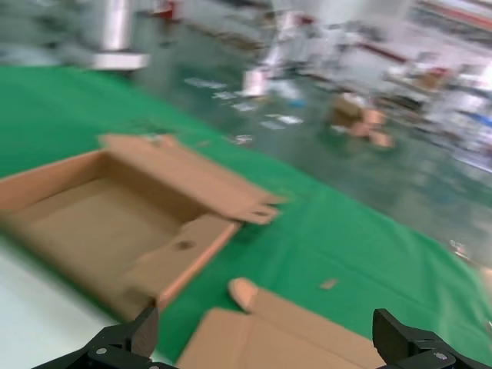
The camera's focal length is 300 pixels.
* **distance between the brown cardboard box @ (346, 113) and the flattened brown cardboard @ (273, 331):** 404.6 cm
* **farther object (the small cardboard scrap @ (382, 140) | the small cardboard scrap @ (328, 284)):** The small cardboard scrap @ (382, 140)
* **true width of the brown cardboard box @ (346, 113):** 39.3 cm
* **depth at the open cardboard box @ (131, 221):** 44.1 cm
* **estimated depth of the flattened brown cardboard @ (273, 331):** 35.4 cm
